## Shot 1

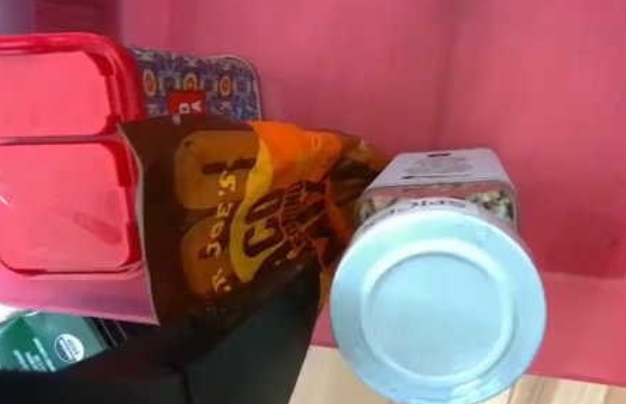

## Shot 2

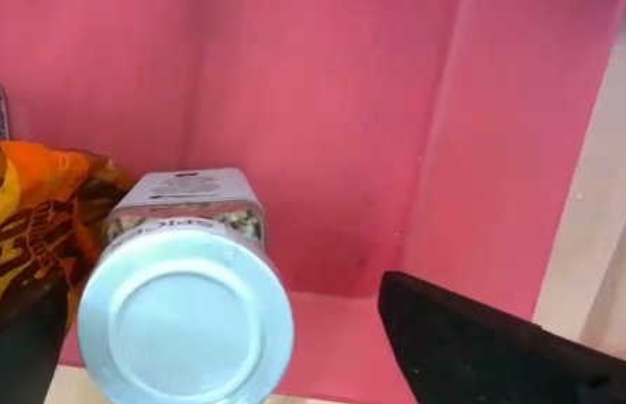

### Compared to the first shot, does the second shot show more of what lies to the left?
no

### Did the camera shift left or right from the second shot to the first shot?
left

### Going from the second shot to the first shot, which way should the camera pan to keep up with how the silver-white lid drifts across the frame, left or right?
right

